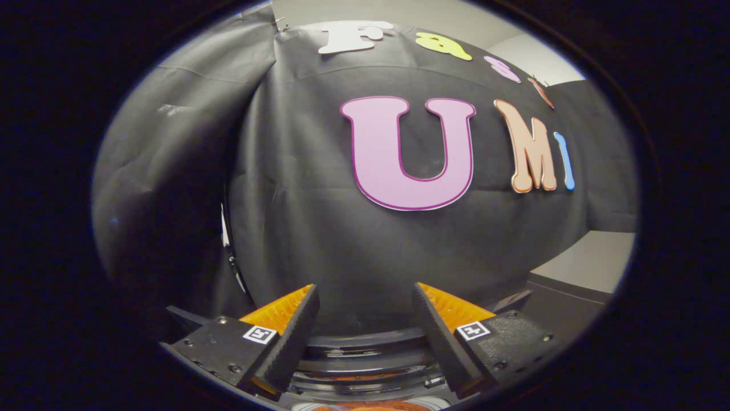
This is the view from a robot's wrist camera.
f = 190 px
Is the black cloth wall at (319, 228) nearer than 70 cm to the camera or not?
yes
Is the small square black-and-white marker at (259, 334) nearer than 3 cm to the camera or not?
no
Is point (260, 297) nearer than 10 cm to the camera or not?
no
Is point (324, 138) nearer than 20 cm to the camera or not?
no
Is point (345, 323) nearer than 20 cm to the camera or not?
no
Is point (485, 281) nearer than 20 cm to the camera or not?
no
